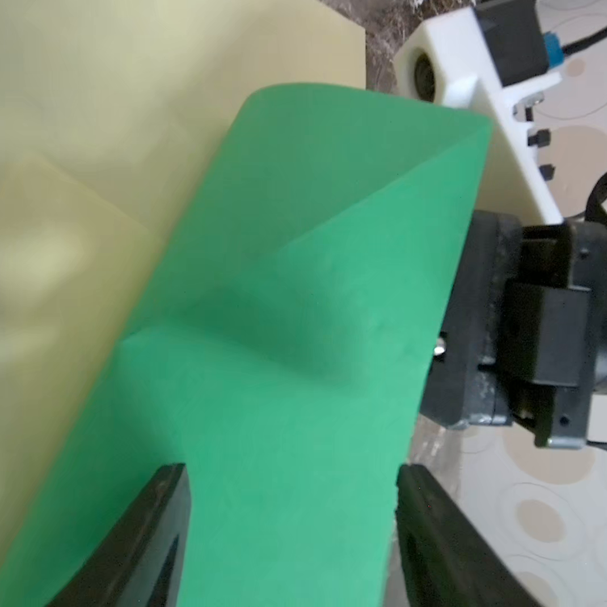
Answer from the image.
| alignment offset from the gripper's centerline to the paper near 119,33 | 5.1 cm left, 9.5 cm up |
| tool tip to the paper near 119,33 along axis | 6.7 cm |
